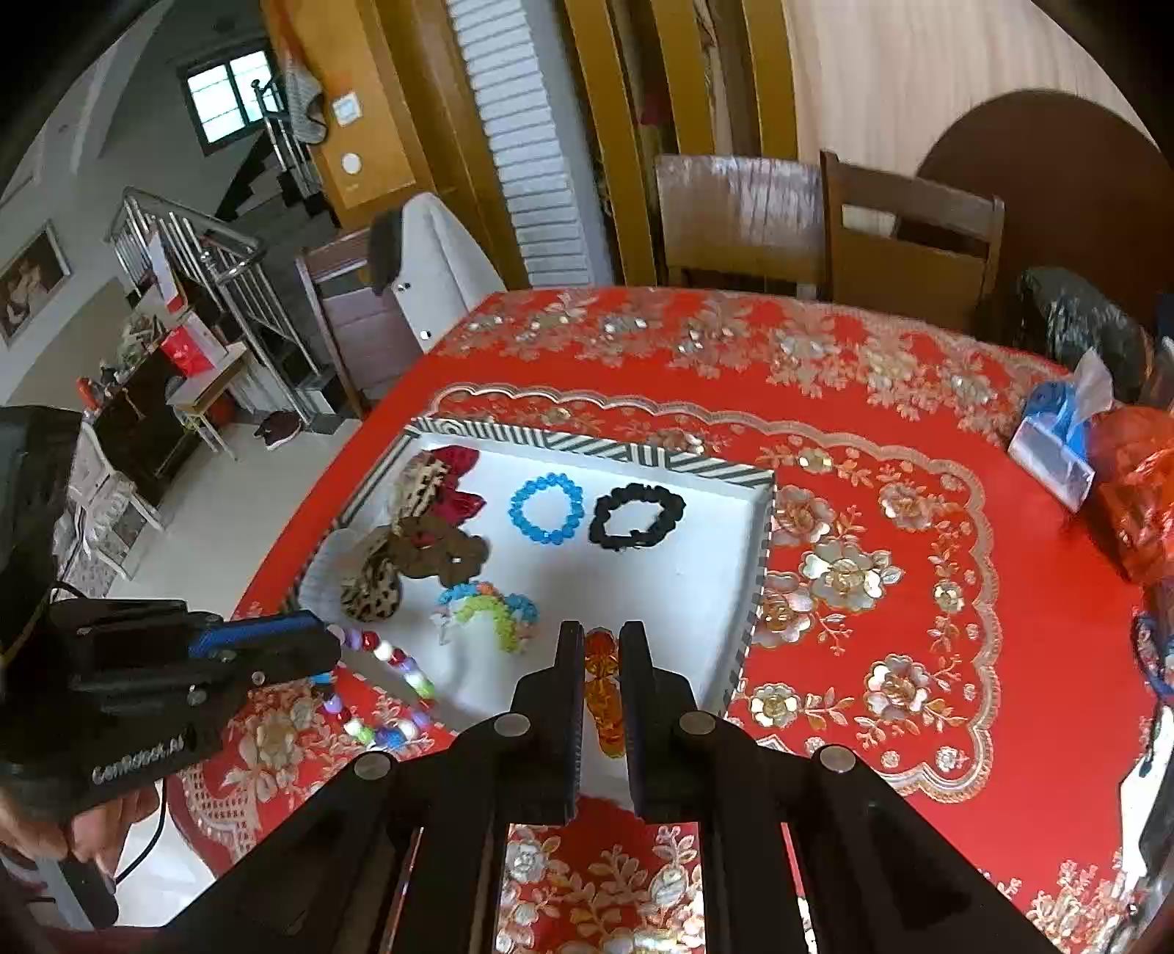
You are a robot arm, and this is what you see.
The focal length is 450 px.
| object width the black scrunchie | 6.0 cm |
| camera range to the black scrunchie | 32.9 cm |
